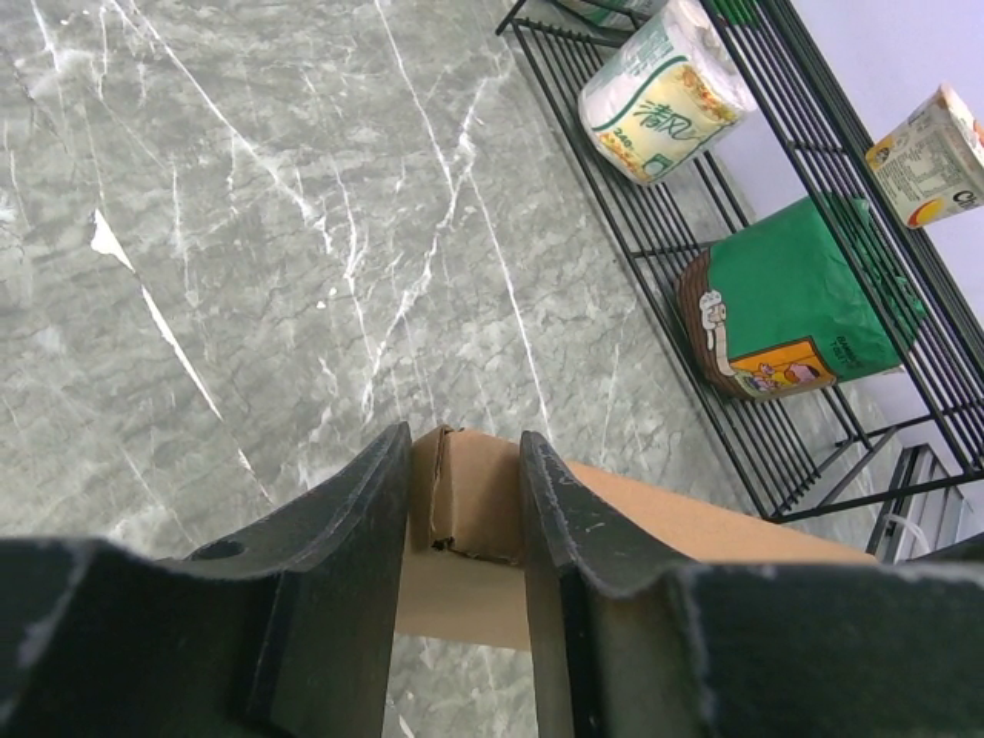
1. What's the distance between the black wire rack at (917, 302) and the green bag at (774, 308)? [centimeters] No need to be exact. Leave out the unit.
9
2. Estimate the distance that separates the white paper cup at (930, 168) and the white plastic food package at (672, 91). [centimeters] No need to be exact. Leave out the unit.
17
